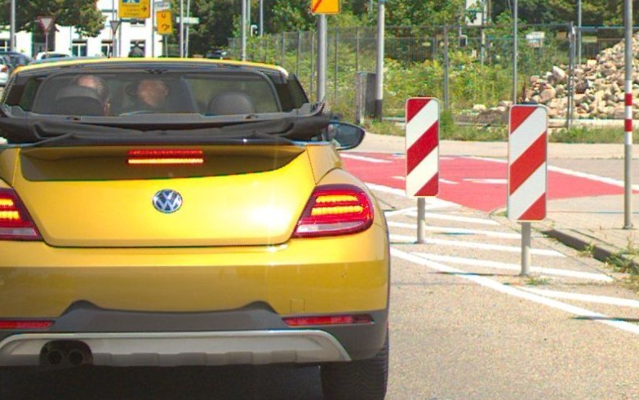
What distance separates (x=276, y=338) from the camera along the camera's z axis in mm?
10046

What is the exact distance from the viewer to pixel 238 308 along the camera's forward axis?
10.0 metres

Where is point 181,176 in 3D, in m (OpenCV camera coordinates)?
(-0.51, -0.08, 10.35)

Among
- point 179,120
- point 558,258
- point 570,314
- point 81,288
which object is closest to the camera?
point 81,288

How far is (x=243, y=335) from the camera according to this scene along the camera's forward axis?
10.1 meters

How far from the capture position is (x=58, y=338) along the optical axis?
1008 cm

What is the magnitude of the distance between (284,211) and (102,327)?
0.81 meters

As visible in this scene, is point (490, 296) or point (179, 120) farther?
point (490, 296)

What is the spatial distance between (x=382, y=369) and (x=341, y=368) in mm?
179

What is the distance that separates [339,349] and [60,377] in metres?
1.02

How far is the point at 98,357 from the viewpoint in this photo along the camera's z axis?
9953 millimetres

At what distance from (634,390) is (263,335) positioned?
2.64 m

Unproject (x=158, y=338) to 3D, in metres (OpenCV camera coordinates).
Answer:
(-0.58, 0.49, 10.11)

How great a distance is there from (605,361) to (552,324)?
6.05ft

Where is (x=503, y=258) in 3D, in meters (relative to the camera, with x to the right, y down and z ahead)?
(1.29, 0.41, 19.61)

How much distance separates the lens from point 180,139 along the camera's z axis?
10579 mm

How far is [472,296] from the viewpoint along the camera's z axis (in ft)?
55.3

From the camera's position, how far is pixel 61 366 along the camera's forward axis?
33.4 feet

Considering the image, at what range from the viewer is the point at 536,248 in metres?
20.8

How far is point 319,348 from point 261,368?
24cm

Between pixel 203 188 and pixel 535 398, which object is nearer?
pixel 203 188

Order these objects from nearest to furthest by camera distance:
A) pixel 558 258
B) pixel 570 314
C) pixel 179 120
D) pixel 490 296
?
pixel 179 120
pixel 570 314
pixel 490 296
pixel 558 258

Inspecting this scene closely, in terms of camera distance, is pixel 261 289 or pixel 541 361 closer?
pixel 261 289
